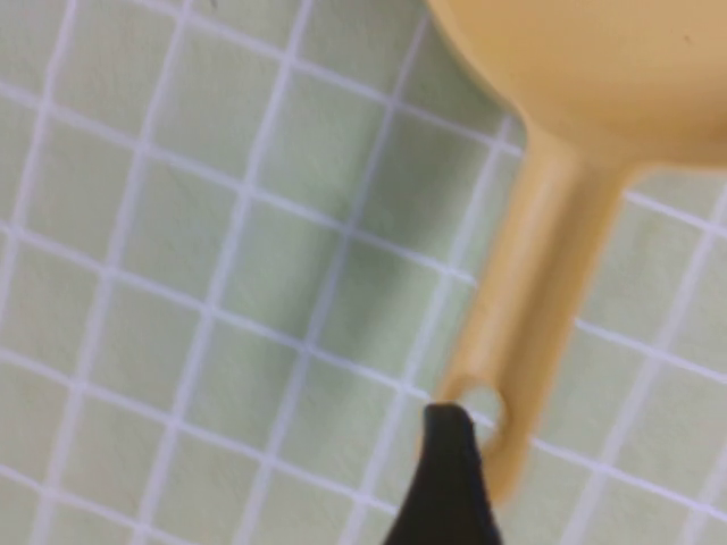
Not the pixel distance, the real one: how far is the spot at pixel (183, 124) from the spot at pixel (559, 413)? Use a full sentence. Going straight from the spot at pixel (183, 124) to the spot at pixel (559, 413) covers 7.0 inches.
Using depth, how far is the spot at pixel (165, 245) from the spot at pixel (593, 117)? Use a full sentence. The actual distance between the spot at pixel (165, 245) and the spot at pixel (593, 117) is close to 6.4 inches.
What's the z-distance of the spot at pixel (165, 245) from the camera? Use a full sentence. Relative to the camera, the spot at pixel (165, 245) sits at a depth of 10.4 inches.
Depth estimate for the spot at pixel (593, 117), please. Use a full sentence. The spot at pixel (593, 117) has a depth from the camera of 9.2 inches.
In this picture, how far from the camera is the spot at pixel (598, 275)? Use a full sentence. Measured from the camera, the spot at pixel (598, 275) is 9.9 inches away.
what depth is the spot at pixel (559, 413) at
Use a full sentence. The camera sees the spot at pixel (559, 413) at a depth of 10.3 inches.
